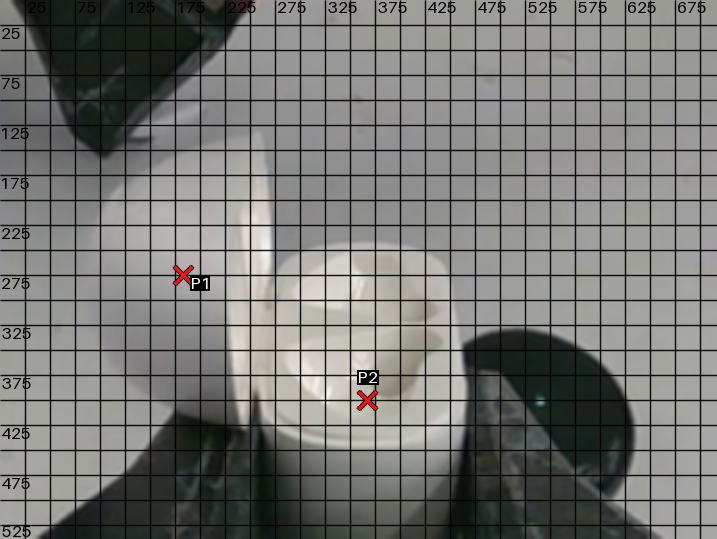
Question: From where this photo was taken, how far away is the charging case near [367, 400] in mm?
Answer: 121 millimeters.

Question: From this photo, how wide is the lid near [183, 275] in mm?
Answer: 18 millimeters.

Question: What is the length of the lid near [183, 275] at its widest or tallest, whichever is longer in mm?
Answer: 26 millimeters.

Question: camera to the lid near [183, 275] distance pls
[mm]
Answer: 117 millimeters.

